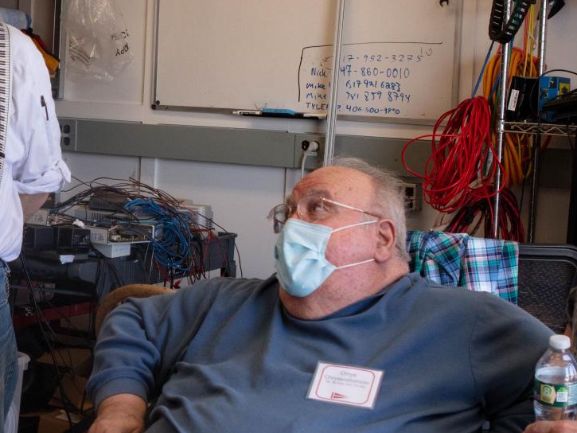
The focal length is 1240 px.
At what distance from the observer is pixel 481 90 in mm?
4589

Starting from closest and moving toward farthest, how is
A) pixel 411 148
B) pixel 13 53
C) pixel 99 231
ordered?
pixel 13 53 → pixel 99 231 → pixel 411 148

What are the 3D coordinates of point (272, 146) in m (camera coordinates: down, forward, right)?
(-0.28, 4.95, -0.07)

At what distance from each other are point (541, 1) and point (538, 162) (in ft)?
1.85

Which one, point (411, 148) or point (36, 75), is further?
point (411, 148)

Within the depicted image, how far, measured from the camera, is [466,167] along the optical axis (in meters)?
4.47

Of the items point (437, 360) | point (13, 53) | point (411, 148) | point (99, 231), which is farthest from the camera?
point (411, 148)

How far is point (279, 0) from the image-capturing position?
4950 millimetres

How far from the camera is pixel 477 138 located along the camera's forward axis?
447 centimetres

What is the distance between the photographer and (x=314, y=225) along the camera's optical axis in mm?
2189

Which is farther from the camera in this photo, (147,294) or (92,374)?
(147,294)

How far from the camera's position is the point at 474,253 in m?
2.74

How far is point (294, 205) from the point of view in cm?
227

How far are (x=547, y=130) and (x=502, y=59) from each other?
321 millimetres

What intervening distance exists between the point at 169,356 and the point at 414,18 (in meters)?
2.73

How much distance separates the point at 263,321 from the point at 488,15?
267 centimetres

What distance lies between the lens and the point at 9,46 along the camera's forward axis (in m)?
2.54

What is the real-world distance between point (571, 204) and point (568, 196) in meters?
0.39

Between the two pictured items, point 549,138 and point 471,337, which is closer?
point 471,337

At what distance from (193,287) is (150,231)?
1.84 metres

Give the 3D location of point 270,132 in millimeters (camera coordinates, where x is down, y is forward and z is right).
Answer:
(-337, 4982, -75)

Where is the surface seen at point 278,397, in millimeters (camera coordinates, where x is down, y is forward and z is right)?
(299, 2059, -17)

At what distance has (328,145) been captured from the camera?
4.86m
